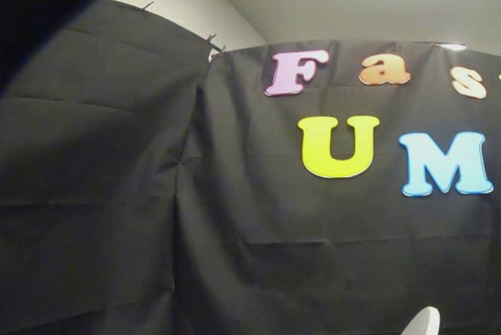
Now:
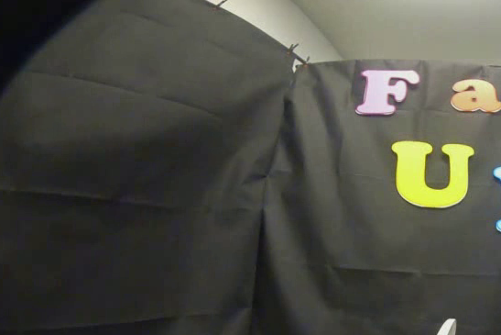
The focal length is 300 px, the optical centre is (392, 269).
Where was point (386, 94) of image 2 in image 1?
[295, 74]
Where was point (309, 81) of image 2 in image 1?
[222, 69]
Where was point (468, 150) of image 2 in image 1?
[373, 121]
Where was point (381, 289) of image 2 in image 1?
[292, 262]
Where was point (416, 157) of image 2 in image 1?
[321, 131]
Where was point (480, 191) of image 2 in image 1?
[385, 158]
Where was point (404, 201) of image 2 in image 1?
[310, 174]
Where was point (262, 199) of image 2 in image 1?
[174, 186]
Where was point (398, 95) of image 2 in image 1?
[307, 75]
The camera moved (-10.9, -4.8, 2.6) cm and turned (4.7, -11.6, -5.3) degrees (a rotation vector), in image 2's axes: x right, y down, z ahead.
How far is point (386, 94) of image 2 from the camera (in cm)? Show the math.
Match in image 1: (295, 74)
Lens distortion: too large to triangulate
Depth ≈ 122.1 cm
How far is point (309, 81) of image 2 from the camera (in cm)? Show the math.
Match in image 1: (222, 69)
Lens distortion: too large to triangulate
Depth ≈ 117.6 cm
